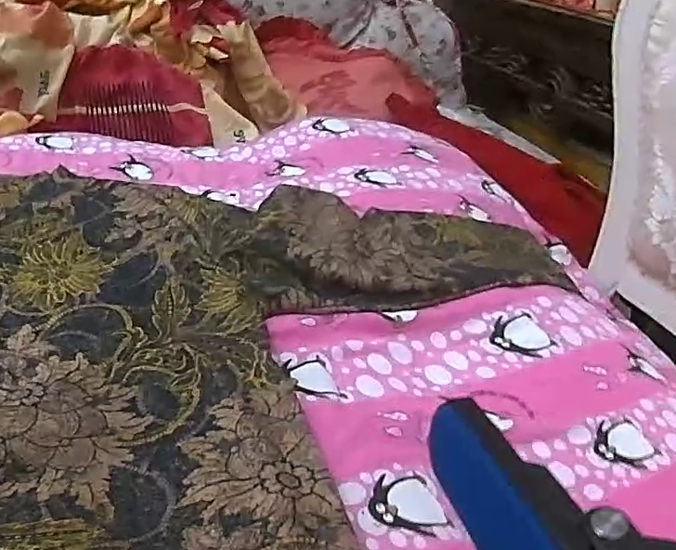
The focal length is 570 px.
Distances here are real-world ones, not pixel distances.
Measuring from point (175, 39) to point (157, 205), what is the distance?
56.8cm

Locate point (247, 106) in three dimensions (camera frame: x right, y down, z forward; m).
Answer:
(-0.162, -0.314, 1.023)

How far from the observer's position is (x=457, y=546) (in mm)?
311

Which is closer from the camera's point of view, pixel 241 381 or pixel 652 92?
pixel 241 381

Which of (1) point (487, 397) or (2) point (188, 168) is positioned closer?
(1) point (487, 397)

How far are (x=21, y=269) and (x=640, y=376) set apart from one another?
55.3cm

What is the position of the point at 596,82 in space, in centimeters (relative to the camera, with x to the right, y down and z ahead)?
(58.4, -39.1, 110.0)

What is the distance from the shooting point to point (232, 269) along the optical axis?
1.630 ft

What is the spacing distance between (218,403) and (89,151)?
16.58 inches

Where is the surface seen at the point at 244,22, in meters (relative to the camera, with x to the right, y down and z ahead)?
(-0.169, -0.502, 1.049)

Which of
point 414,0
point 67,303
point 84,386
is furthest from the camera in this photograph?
point 414,0

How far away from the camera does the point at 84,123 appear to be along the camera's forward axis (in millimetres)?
871

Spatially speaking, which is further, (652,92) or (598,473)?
(652,92)

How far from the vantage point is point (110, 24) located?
2.946 feet

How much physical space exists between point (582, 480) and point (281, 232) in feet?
1.091

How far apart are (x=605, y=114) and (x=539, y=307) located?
31.33 inches

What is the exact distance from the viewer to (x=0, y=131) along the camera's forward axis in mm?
618

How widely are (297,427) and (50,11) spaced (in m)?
0.850

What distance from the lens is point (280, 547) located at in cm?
28.7

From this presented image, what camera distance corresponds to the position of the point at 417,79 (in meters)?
1.160

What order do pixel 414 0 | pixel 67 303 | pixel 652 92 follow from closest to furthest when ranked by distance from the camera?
pixel 67 303, pixel 652 92, pixel 414 0

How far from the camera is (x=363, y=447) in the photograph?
36.5 centimetres

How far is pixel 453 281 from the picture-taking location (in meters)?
0.507
